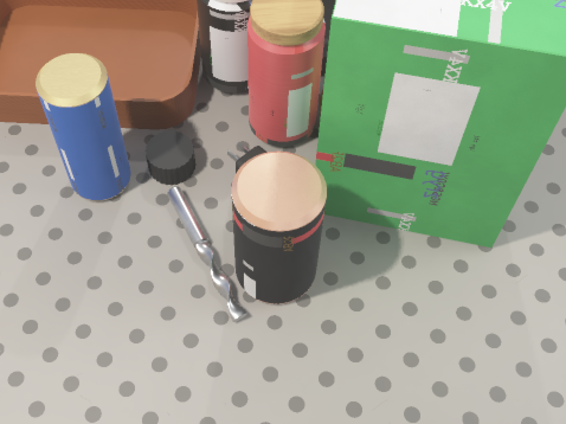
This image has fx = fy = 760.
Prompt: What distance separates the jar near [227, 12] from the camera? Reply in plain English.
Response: About 632 mm.

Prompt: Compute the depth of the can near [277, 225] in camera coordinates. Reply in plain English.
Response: Around 508 mm.

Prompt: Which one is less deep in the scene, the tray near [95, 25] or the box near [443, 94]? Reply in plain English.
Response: The box is nearer the lens.

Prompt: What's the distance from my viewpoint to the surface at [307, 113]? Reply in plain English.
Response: It's roughly 658 mm from the lens.

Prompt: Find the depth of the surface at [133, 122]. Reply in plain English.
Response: The surface at [133, 122] sits about 692 mm away.

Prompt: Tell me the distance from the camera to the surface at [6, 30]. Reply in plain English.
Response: Estimated at 758 mm.

